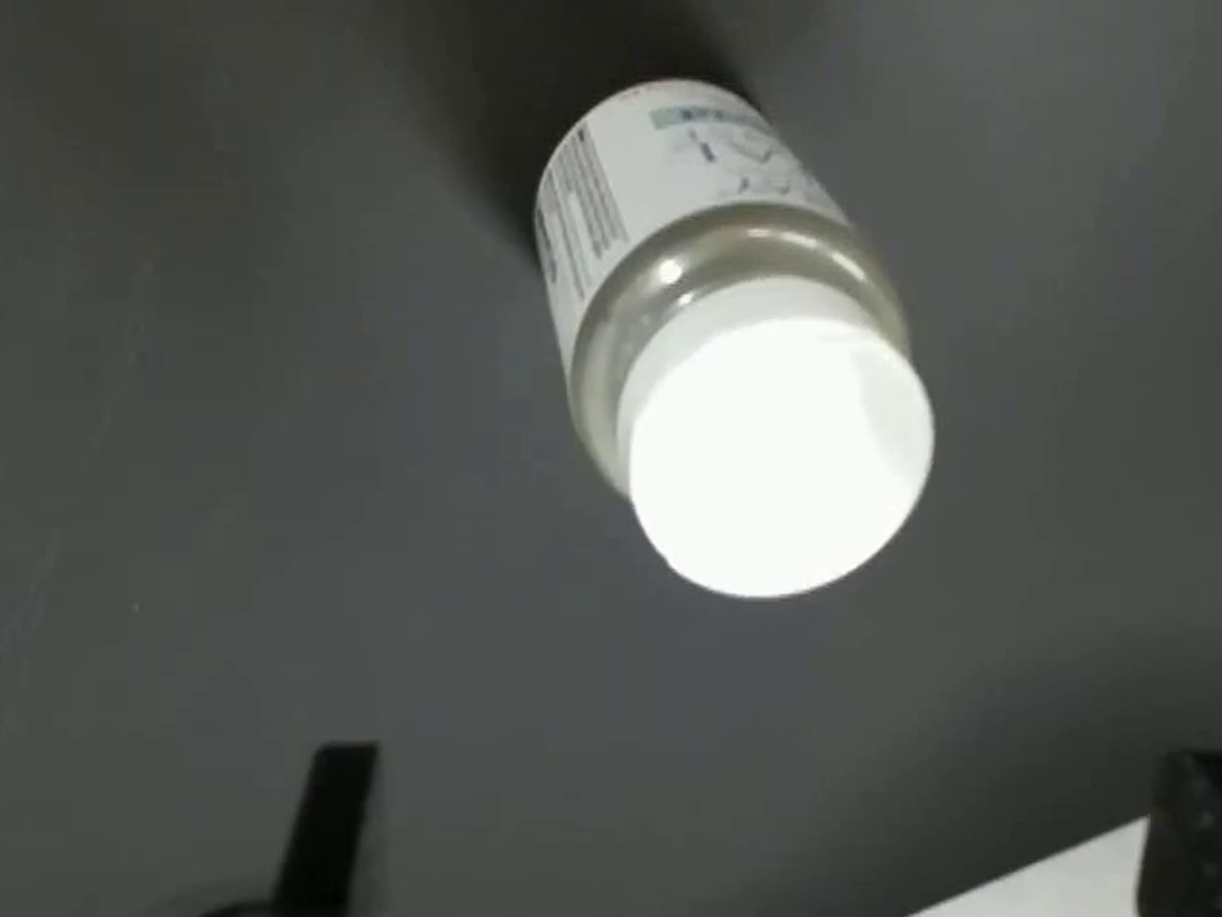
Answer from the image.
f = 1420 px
The span of the bottle from edge to edge is 4.7 cm.
